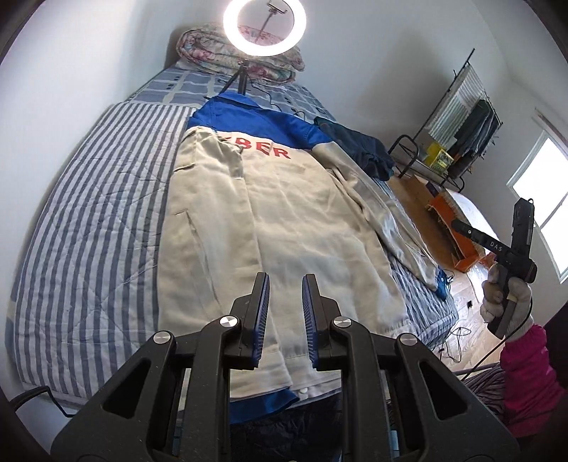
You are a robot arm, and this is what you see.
Need to know the nearer one: the orange box located at x=467, y=251 or the beige jacket located at x=270, y=220.
The beige jacket.

I'd like to know the distance between the orange box located at x=467, y=251 and the beige jacket located at x=270, y=220.
Around 1.861 m.

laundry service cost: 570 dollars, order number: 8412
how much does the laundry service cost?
570 dollars

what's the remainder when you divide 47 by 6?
it's 5

how far behind the point at x=115, y=296, depth-wise, is the point at x=258, y=81?
Around 0.897 m.

quick q: the point at x=405, y=148 farther from cam than the point at x=454, y=182?
No.

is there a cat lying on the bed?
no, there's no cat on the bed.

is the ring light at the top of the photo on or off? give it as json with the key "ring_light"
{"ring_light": "on"}

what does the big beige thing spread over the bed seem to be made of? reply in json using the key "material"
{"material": "fabric"}

